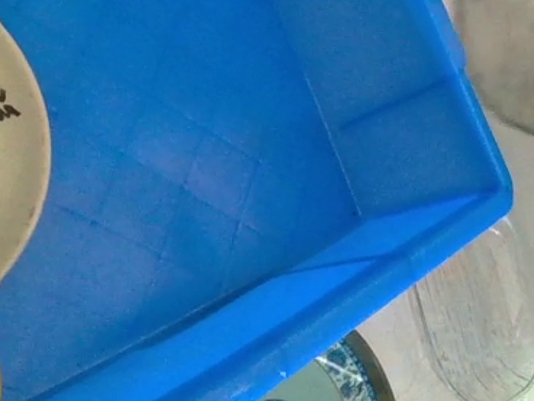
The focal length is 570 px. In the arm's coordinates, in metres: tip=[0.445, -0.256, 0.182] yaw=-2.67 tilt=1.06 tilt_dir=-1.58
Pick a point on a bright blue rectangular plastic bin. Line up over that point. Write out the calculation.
Bright blue rectangular plastic bin: at (379, 77)
Spot straight below the gripper: (1, 391)
Error right in the picture ≈ 0.159 m
Error up in the picture ≈ 0.164 m
Picture right, in the arm's axes = (cos(yaw), sin(yaw)) = (cos(-2.67), sin(-2.67)) = (-0.891, -0.454)
Picture up, in the arm's axes = (-sin(yaw), cos(yaw)) = (0.454, -0.891)
Move = error right × picture right + error up × picture up = 0.159 × (-0.891, -0.454) + 0.164 × (0.454, -0.891) = (-0.067, -0.218) m
New position = tip + move = (0.445, -0.256) + (-0.067, -0.218) = (0.378, -0.474) m
Length of the move = √((-0.067)² + (-0.218)²) = 0.228 m
Already lined up (within 0.02 m)? 0.228 ≥ 0.02, so no
